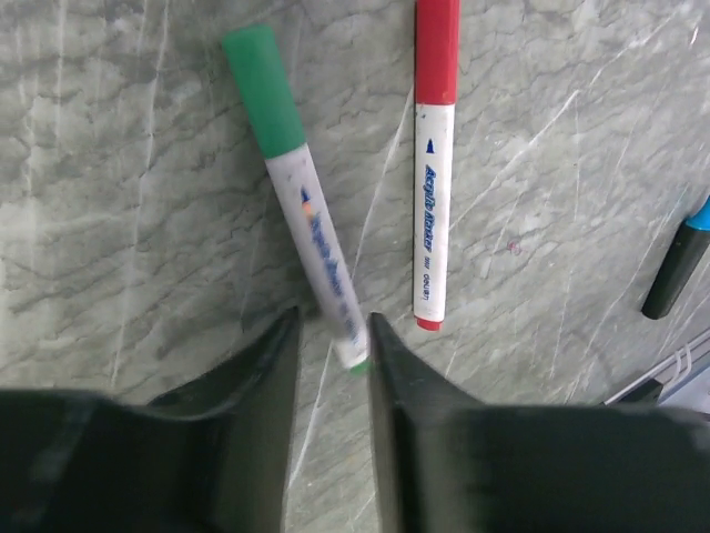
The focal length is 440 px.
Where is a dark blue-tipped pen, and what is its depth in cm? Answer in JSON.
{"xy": [691, 241], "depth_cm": 28.8}
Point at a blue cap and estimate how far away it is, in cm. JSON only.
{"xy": [699, 221], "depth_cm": 28.5}
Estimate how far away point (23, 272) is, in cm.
10.6
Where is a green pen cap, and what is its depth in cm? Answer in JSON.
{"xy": [250, 47], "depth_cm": 10.2}
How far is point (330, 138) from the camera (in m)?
0.133
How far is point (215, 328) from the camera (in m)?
0.141
